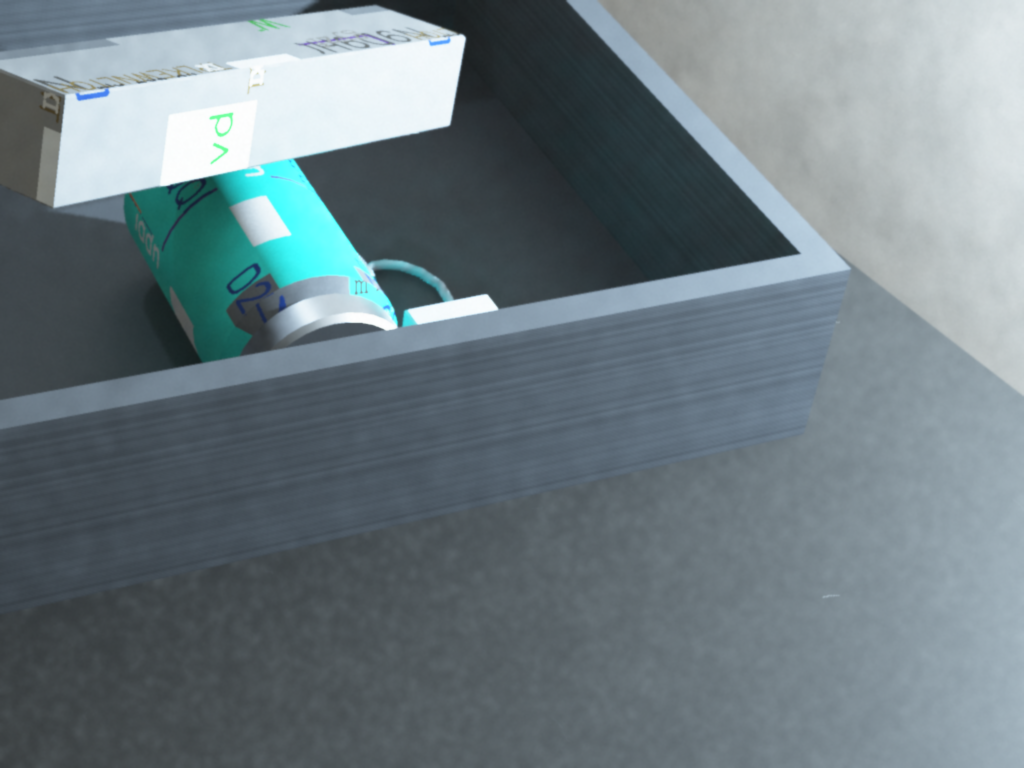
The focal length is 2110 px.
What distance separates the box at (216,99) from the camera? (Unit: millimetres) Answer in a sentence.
The box at (216,99) appears at a camera distance of 688 millimeters.

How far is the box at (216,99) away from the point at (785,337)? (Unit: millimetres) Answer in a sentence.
Measured in 3D, the distance from the box at (216,99) to the point at (785,337) is 213 millimeters.

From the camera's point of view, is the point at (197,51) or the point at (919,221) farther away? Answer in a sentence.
From the camera's viewpoint, the farther of the point at (919,221) and the point at (197,51) is the point at (919,221).

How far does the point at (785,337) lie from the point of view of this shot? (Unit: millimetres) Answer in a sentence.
From where the picture was taken, the point at (785,337) is about 739 millimeters away.

